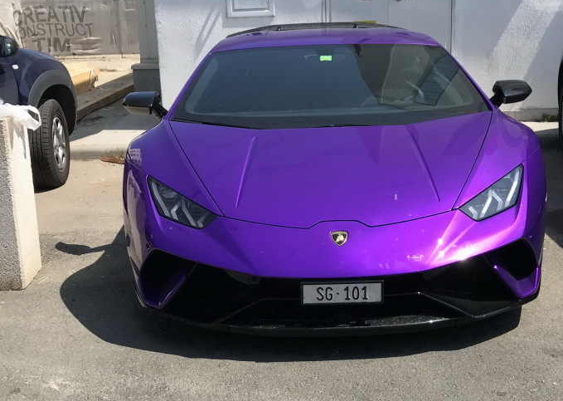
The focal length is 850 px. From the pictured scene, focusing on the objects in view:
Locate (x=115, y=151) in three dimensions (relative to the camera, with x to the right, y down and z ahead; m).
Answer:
(-1.67, -0.49, 8.61)

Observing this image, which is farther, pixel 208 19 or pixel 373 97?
pixel 208 19

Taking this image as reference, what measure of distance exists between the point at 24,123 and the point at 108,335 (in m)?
1.48

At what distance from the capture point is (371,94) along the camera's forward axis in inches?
191

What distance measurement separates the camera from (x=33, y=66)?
7243 mm

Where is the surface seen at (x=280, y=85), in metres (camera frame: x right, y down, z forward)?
(0.00, -0.67, 4.94)

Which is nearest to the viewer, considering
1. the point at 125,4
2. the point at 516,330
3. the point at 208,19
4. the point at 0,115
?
the point at 516,330

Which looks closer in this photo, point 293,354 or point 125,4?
point 293,354

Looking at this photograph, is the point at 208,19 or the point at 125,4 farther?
the point at 125,4

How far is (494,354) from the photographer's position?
3749mm

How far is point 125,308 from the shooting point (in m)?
4.47

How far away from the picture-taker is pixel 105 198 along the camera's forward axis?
696 centimetres

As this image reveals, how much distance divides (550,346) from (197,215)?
171 cm

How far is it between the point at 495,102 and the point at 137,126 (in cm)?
568

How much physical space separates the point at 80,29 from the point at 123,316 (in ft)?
53.6

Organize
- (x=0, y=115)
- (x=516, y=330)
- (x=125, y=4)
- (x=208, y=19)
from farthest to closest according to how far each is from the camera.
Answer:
1. (x=125, y=4)
2. (x=208, y=19)
3. (x=0, y=115)
4. (x=516, y=330)

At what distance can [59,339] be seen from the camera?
13.6 ft

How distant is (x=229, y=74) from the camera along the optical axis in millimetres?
5105

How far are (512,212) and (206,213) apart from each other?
4.57 ft

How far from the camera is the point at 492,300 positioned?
147 inches

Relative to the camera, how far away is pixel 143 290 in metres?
3.95

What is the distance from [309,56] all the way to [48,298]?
2074 millimetres

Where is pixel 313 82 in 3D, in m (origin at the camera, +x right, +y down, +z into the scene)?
(0.19, -0.68, 4.94)
